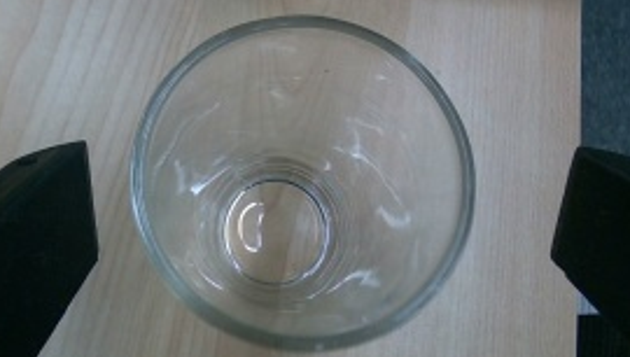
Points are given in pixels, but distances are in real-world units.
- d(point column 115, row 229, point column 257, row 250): 6 cm.
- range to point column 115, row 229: 19 cm.
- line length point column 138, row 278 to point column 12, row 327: 12 cm.
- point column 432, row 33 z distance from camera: 23 cm.
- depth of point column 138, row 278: 19 cm.
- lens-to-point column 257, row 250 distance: 20 cm.
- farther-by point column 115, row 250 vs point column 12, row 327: 12 cm.
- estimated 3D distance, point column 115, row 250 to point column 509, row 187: 16 cm.
